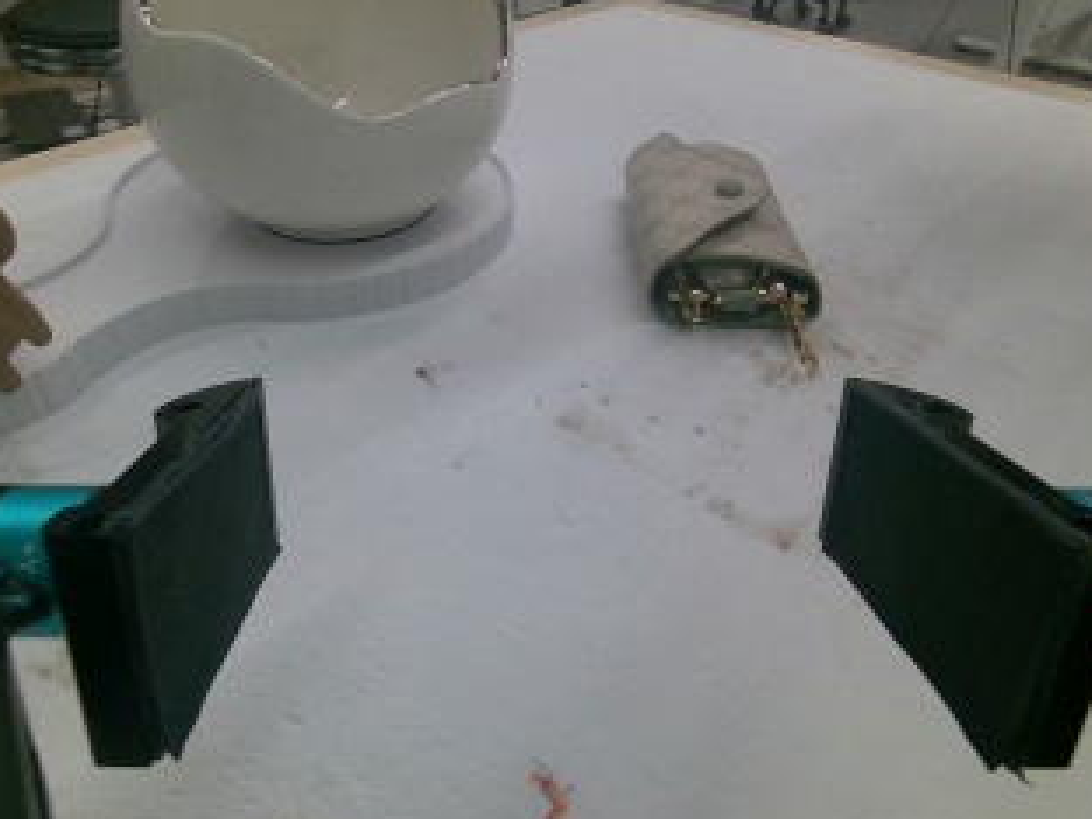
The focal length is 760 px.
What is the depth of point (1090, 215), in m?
0.36
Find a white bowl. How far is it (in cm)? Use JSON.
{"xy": [330, 120], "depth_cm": 22.8}
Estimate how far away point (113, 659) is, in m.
0.07
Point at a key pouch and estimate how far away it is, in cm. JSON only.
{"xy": [712, 232], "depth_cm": 26.7}
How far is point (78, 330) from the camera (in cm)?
23.7
